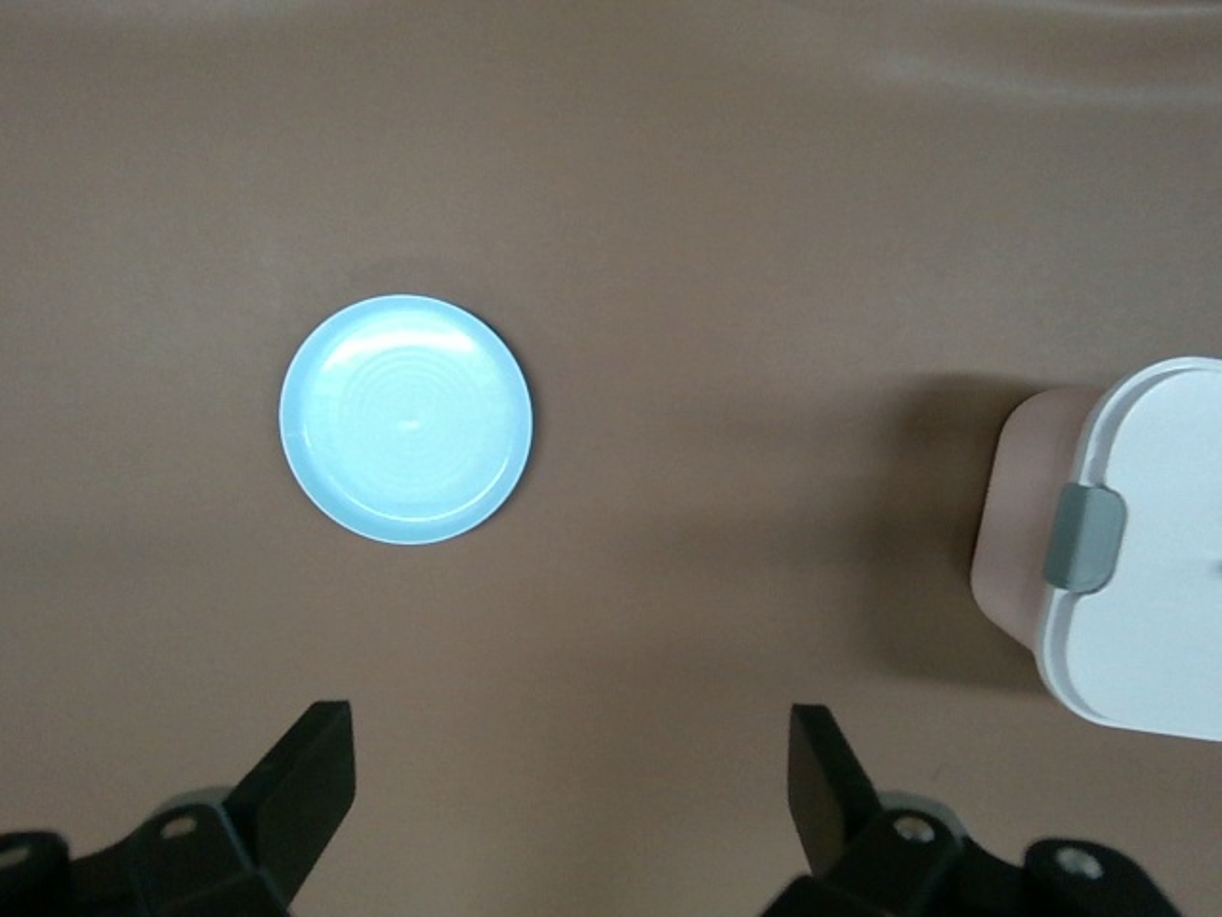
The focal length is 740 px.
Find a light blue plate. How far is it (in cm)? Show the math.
Pixel: (405, 400)
Opposite edges: (281, 419), (531, 419)
Apparent size = 531 - 281 = 250 px
Real size ≈ 18.5 cm
Depth = focal length · real size / apparent size = 740 · 18.5 / 250 = 54.8 cm
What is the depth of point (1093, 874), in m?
0.093
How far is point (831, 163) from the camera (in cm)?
56.0
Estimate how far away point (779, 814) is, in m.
0.629
